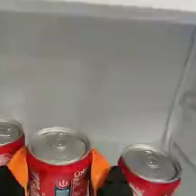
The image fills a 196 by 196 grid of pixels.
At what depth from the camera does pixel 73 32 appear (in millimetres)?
357

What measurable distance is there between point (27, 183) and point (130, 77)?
0.971 feet

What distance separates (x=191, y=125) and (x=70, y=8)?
13.86 inches

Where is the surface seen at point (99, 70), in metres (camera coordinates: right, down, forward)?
(0.001, -0.046, 0.386)

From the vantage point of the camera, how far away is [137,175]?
192 mm

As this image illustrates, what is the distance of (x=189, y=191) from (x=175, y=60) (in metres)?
0.216

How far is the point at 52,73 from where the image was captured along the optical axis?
0.375 metres

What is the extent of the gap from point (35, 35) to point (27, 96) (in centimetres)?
10.7

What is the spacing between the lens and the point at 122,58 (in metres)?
0.384

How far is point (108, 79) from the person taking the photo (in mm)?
395

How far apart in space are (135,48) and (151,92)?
0.284ft

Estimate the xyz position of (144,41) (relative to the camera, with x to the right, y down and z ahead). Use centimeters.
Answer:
(7.2, -8.8, 37.9)

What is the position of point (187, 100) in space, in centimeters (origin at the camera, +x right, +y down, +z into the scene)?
(15.5, 0.9, 41.4)

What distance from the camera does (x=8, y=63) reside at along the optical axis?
357mm

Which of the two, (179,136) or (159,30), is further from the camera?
(179,136)

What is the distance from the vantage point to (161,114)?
434mm

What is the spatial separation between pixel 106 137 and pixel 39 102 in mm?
150

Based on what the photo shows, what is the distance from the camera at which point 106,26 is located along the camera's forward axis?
1.187 feet

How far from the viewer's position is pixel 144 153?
0.732 feet
